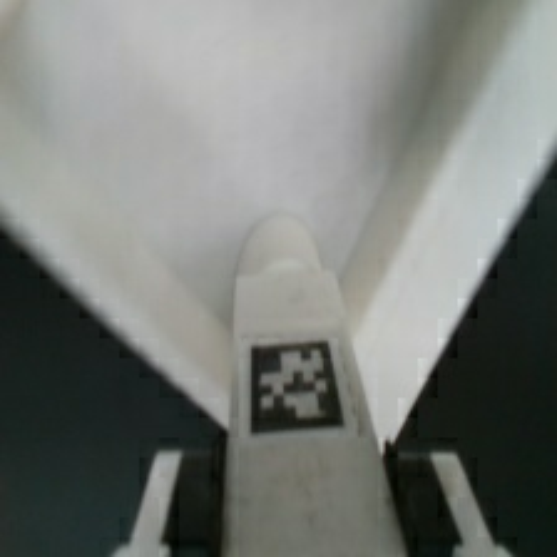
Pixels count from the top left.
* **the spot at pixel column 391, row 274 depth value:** 128 mm
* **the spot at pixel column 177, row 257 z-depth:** 146 mm
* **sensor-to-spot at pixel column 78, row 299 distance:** 148 mm
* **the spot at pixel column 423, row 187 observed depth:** 129 mm
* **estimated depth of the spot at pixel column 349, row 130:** 141 mm
